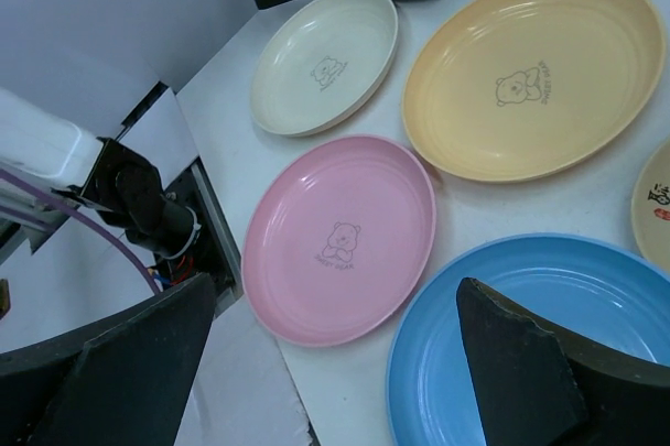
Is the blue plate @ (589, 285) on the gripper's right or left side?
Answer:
right
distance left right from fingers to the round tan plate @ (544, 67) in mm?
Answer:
right: 165 mm
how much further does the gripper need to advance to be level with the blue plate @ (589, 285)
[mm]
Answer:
74 mm
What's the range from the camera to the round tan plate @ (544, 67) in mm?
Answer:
357 mm
